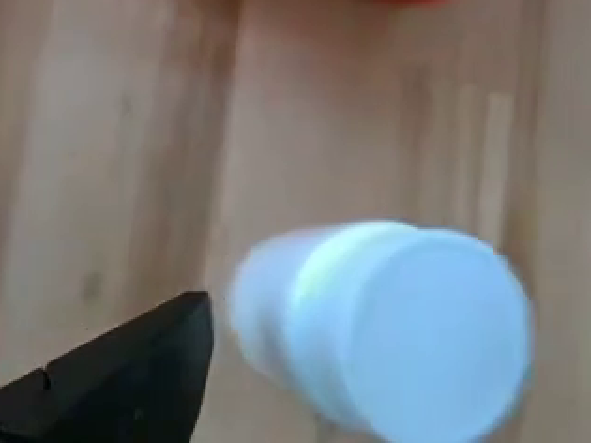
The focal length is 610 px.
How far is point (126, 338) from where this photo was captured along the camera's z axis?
0.087 metres

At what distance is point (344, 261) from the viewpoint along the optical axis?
0.100m

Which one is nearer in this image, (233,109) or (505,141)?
(233,109)

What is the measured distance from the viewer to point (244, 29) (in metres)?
0.161

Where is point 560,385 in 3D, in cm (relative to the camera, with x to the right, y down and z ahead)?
(8.5, 5.3, 18.7)

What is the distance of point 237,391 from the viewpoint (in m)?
0.156

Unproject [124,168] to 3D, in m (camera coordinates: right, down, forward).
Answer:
(-0.040, -0.013, 0.151)

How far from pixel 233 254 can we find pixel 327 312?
2.52 inches

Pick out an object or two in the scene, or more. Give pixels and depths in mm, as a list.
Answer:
- white pill bottle (387, 331): 94 mm

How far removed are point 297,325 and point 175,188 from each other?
0.206ft

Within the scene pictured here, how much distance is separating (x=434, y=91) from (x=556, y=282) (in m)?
0.073

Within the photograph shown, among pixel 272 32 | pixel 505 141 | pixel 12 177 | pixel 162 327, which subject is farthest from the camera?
pixel 505 141

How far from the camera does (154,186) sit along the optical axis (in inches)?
6.00

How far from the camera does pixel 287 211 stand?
162mm

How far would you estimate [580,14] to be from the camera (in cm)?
19.7

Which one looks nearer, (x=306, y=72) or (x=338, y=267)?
(x=338, y=267)

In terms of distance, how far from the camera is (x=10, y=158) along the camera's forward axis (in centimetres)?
14.3

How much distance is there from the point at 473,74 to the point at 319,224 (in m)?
0.069
